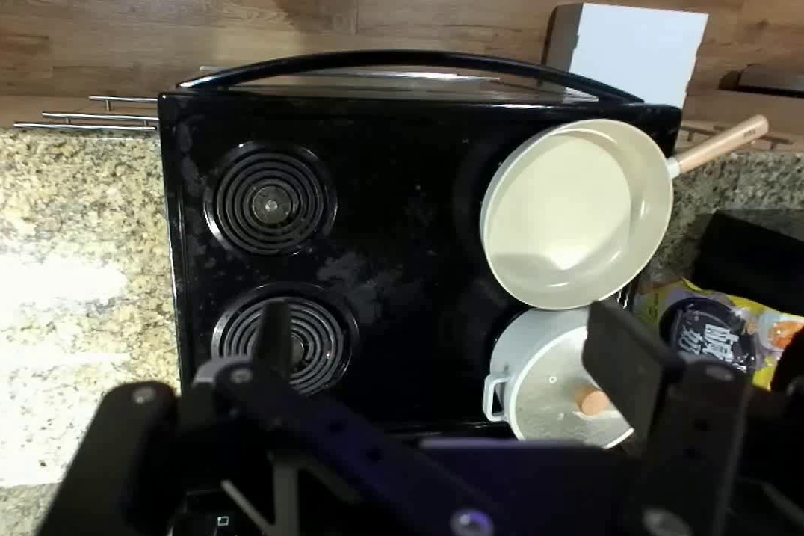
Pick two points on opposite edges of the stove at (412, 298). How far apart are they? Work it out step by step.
True size ~ 56.0 cm
Edge pixels: (408, 432), (420, 92)
Apparent size = sqrt((420 - 408)**2 + (432 - 92)**2) = 340 px
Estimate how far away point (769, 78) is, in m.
1.83
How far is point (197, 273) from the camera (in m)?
0.78
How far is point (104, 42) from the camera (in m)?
1.52
